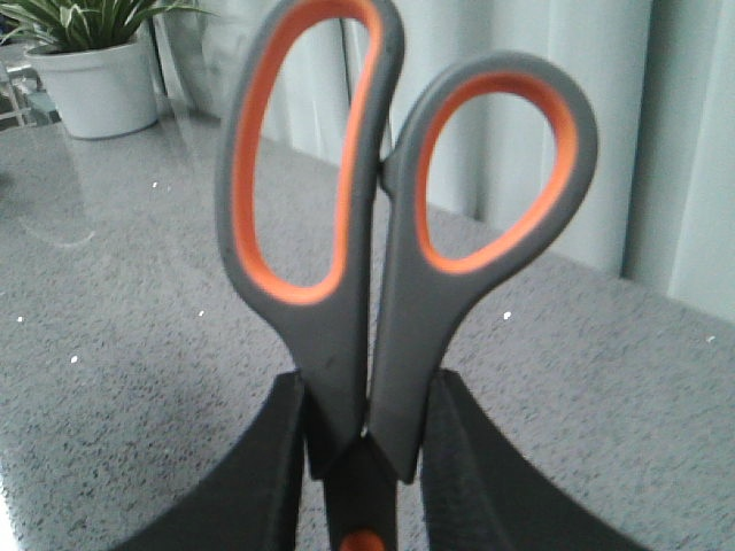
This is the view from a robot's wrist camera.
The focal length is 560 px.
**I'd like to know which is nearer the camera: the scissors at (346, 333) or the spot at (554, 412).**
The scissors at (346, 333).

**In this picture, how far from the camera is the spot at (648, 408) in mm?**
341mm.

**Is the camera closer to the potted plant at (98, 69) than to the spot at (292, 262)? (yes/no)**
No.

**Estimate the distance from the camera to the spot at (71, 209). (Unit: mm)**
654mm.

